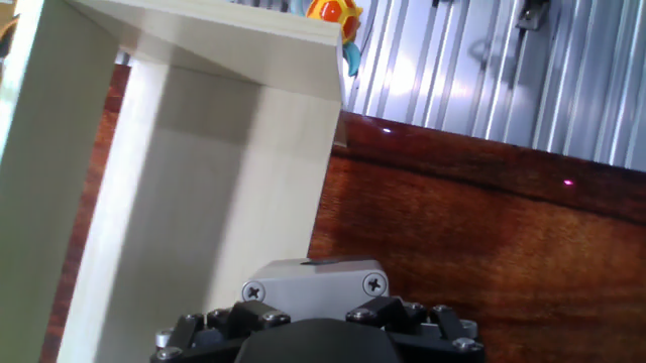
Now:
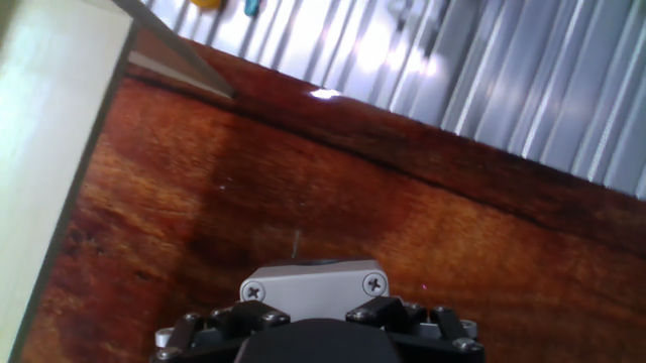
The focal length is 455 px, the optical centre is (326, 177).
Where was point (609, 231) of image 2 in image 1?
out of view
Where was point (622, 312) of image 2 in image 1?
out of view
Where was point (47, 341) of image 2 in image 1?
out of view
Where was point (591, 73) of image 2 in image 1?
out of view
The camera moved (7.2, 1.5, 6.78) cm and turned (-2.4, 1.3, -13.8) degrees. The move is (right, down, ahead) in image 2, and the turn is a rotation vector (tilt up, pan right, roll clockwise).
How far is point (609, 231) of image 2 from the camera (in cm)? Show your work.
Same point in image 1: out of view, so can't triangulate
Depth by eye ≈ 51.0 cm
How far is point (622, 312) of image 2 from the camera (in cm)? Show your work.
Same point in image 1: out of view, so can't triangulate
Depth by eye ≈ 50.9 cm
